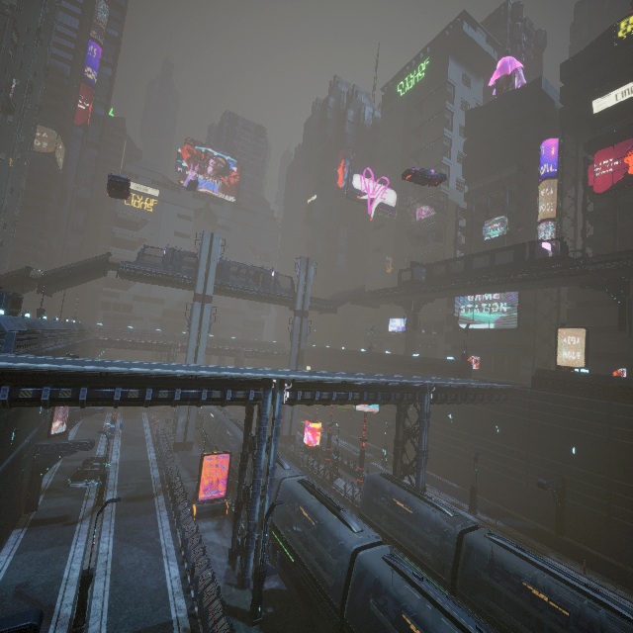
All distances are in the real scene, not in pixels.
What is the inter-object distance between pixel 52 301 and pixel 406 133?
95.1m

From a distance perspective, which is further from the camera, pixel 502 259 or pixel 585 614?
pixel 502 259

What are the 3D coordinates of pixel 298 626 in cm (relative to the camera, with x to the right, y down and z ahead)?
(-92, 1565, 1598)

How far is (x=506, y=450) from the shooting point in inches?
1265

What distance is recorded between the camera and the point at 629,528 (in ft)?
78.6

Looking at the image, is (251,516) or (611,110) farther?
(611,110)

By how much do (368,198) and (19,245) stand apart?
77009mm

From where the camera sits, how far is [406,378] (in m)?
27.6

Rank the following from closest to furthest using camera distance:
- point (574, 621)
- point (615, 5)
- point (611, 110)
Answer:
point (574, 621) → point (611, 110) → point (615, 5)

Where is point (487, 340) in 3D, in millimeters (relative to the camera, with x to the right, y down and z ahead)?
(25033, 3555, 46438)

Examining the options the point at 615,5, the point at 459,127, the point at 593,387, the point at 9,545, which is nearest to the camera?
the point at 9,545

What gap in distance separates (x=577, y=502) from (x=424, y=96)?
7847cm

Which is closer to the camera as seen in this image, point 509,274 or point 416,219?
point 509,274

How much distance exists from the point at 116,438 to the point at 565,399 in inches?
1968

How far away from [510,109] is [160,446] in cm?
6820

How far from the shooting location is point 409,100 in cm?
7488

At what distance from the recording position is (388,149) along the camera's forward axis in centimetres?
7944

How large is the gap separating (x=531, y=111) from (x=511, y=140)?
406 centimetres

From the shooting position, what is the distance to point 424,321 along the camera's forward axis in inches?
2452

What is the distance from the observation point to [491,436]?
3384 cm

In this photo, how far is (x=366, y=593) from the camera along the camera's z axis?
48.2 ft

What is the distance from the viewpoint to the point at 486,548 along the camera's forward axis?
18.0 meters

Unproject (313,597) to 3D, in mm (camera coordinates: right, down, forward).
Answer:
(-180, 14600, 16422)
